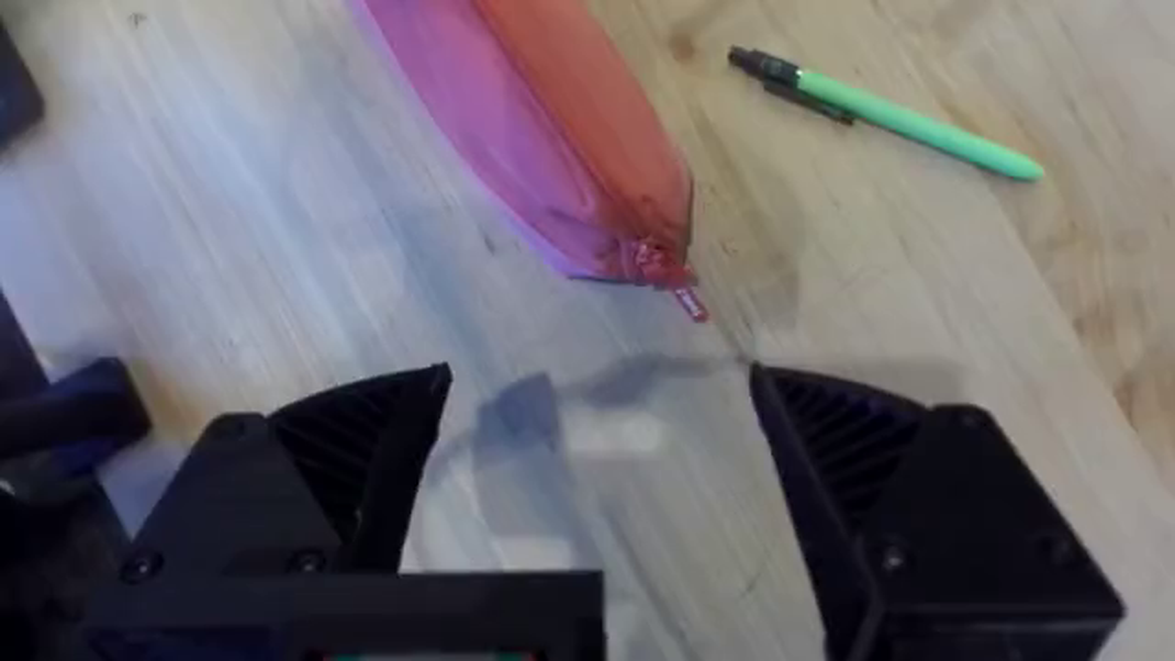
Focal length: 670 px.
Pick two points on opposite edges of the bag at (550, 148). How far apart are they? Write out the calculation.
True size: about 7.4 cm
Edge pixels: (491, 188), (639, 89)
Size in the image = sqrt((639 - 491)^2 + (188 - 89)^2) = 178 px
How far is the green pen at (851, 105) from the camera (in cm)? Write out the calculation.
True size: about 14.6 cm
Edge pixels: (729, 59), (1038, 177)
Size in the image = sqrt((1038 - 729)^2 + (177 - 59)^2) = 331 px
Distance from the camera = focal length * true size / size in the image = 670 * 14.6 / 331 = 29.6 cm
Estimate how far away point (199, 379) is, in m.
0.343
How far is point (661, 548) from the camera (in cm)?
32.0
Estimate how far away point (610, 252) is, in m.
0.271
